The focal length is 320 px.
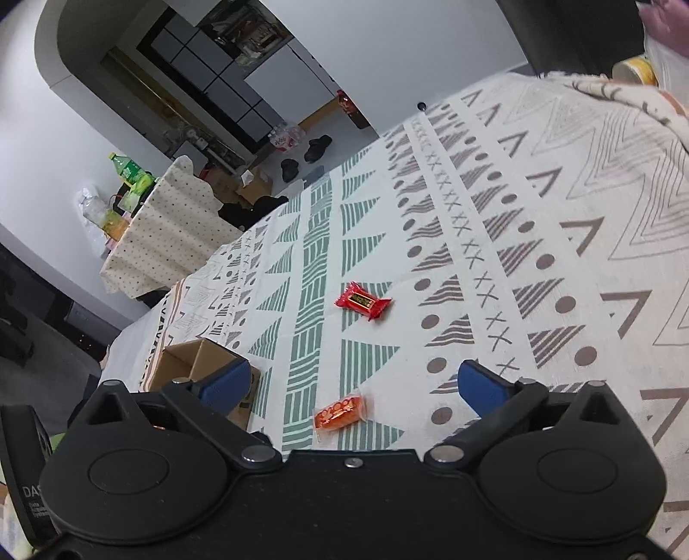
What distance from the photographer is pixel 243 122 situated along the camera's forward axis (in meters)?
3.009

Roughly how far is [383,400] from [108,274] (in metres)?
1.127

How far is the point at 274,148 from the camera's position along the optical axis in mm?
2826

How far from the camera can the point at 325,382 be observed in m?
0.334

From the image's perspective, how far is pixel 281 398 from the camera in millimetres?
365

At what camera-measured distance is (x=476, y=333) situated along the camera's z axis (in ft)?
0.853

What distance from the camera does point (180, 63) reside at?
235.8 centimetres

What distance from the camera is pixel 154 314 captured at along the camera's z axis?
968 millimetres

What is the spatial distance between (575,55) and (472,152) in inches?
12.49

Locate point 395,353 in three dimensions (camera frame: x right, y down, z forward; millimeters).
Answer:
(41, 67, 302)

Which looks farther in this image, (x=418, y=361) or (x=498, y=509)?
(x=418, y=361)

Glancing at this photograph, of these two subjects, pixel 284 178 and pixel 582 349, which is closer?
pixel 582 349

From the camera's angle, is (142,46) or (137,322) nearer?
(137,322)

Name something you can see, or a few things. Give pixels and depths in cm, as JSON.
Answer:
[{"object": "orange snack", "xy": [342, 413], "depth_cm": 27.1}, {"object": "dotted cloth", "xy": [168, 232], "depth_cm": 94.7}, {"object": "box", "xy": [202, 366], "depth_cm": 34.6}, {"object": "red packet", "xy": [364, 301], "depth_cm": 35.2}]

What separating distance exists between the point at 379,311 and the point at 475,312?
10.4 cm

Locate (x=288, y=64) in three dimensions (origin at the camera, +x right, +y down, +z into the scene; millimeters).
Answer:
(-526, -1777, 2133)

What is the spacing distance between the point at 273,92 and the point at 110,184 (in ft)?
5.023

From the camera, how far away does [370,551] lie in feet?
0.112
